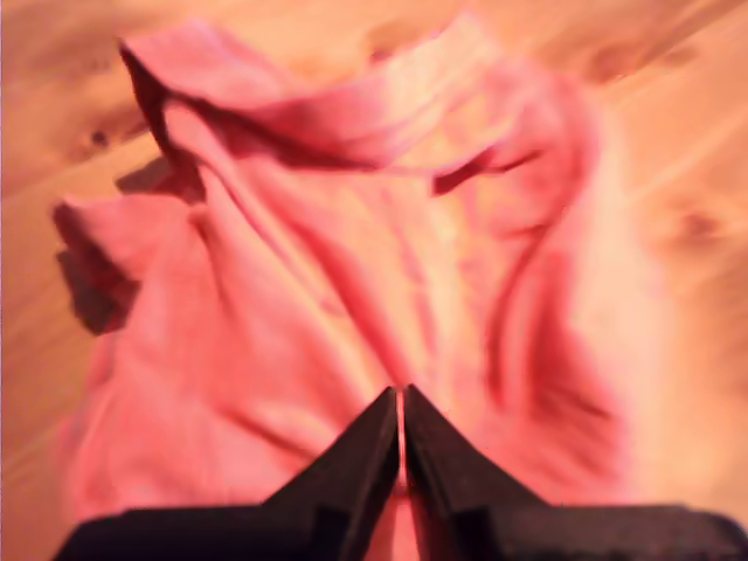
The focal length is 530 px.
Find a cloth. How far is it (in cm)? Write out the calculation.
Location: (414, 221)
Edges: (86, 273), (643, 254)
Size in the image = √((643 - 86)² + (273 - 254)²) = 557 px
Actual size ≈ 22.8 cm
Distance = focal length × actual size / size in the image = 530 × 22.8 / 557 = 21.7 cm
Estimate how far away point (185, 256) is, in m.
0.200
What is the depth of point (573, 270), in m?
0.214
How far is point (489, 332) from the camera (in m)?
0.210
